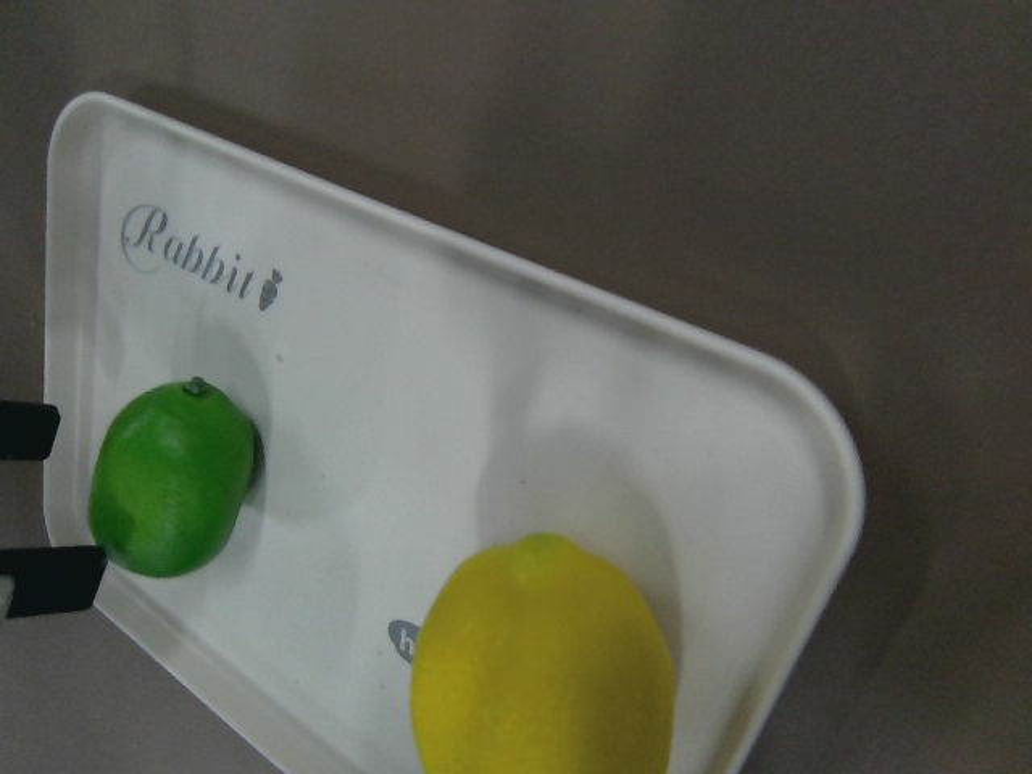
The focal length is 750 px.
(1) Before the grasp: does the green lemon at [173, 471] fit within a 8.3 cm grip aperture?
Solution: Yes
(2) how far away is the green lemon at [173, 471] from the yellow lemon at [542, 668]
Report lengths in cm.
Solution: Estimated: 15.2 cm.
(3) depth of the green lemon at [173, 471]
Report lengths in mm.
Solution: About 248 mm.
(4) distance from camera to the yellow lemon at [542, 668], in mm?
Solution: Its depth is about 160 mm.
